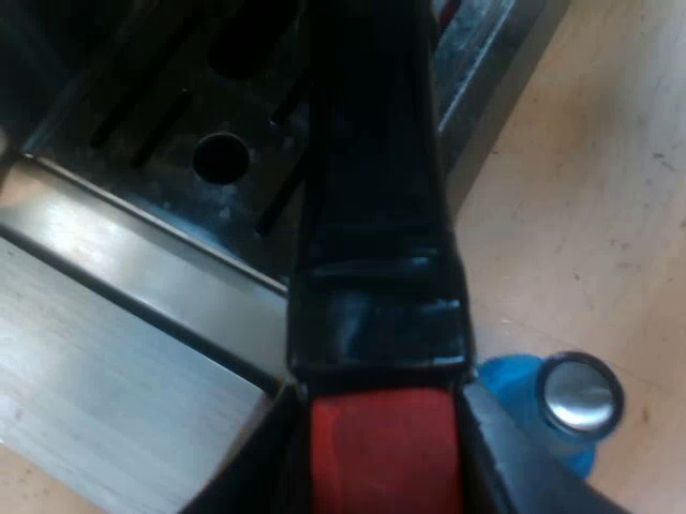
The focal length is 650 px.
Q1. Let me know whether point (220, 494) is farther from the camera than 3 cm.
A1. yes

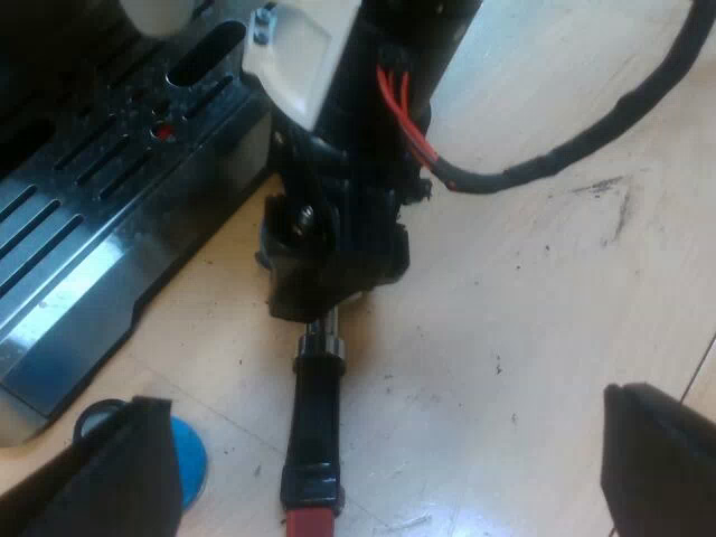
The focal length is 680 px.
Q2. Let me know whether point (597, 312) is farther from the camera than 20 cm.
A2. yes

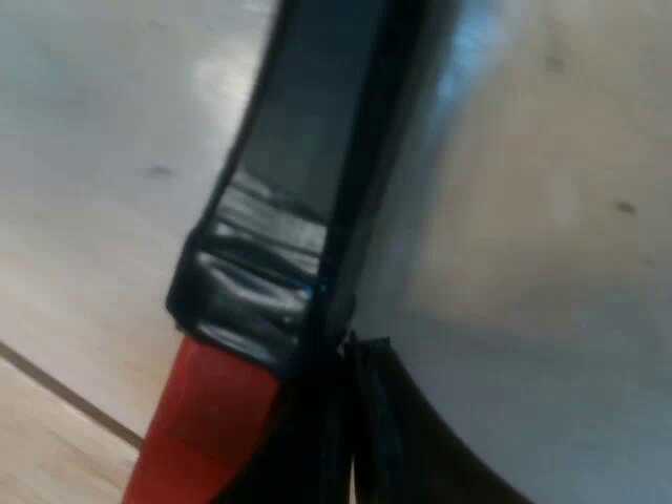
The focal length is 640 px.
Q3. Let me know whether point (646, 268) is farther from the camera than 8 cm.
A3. yes

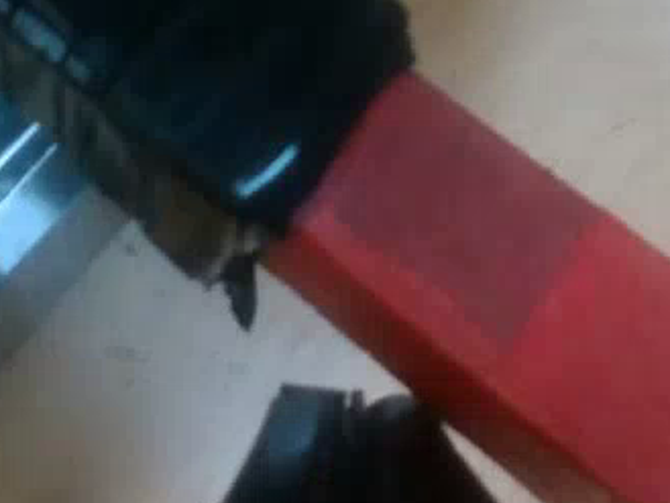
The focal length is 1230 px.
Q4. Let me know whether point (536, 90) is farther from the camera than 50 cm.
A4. no

